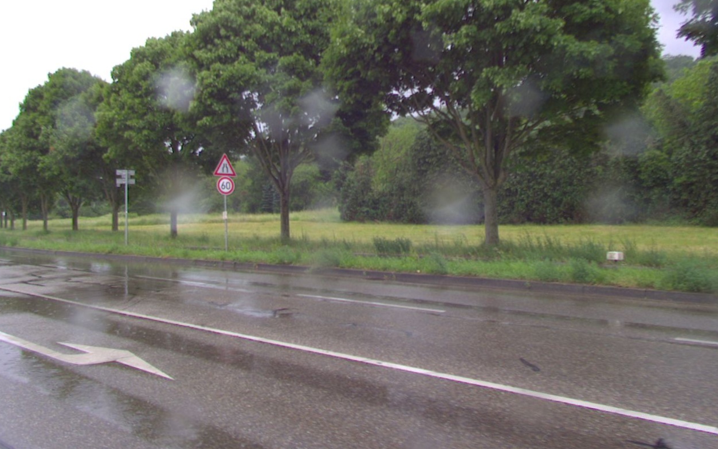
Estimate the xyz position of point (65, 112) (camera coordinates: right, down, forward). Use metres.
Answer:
(-22.24, -8.22, 41.54)

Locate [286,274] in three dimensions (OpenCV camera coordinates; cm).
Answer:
(-198, 131, 1532)

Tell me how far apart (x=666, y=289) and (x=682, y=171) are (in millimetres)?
35587

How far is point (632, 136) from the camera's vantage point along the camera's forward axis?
17.1m

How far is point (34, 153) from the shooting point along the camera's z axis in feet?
136

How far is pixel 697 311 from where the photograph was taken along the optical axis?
9.87 meters

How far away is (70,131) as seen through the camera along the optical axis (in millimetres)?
33893

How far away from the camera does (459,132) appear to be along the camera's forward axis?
68.7ft

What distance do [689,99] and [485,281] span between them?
139 ft

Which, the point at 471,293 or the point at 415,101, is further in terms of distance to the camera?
the point at 415,101

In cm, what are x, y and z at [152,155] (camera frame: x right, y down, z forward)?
(-1056, -344, 2850)

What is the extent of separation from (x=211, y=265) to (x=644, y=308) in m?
12.2

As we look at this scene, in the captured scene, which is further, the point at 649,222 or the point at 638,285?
the point at 649,222

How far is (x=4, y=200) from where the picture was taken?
68.6 m

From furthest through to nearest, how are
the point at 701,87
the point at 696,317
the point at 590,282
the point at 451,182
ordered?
the point at 451,182 > the point at 701,87 > the point at 590,282 > the point at 696,317

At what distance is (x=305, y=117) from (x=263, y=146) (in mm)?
3473

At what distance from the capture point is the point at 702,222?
39347 mm

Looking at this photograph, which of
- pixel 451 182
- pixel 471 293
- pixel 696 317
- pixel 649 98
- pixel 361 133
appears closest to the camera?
pixel 696 317

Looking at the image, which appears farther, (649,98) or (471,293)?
(649,98)

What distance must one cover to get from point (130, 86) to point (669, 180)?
36999mm

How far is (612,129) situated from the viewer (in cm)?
1626

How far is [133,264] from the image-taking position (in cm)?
2089

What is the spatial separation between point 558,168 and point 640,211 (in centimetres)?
723
